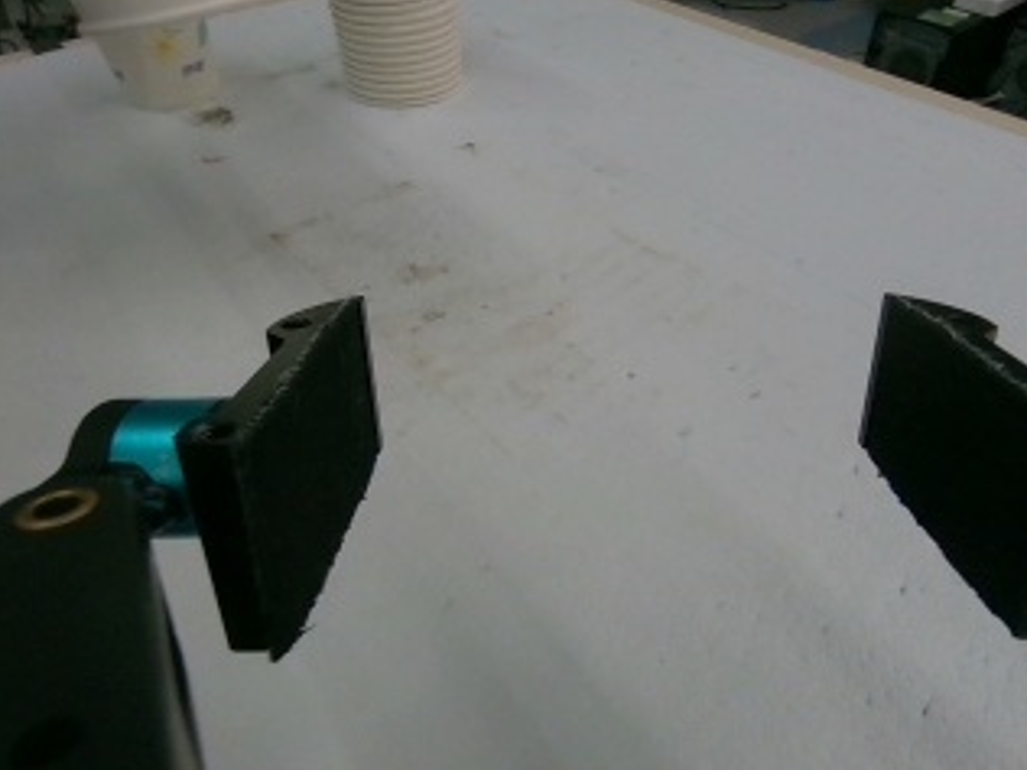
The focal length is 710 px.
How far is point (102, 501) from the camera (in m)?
0.067
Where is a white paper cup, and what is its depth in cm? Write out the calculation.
Position in the image: (157, 56)
Edge pixels: (117, 74), (210, 61)
Size in the image = √((210 - 117)² + (74 - 61)²) = 94 px
Real size ≈ 5.1 cm
Depth = focal length · real size / size in the image = 710 · 5.1 / 94 = 38.5 cm
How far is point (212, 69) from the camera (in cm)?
42.2
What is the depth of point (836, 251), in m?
0.314
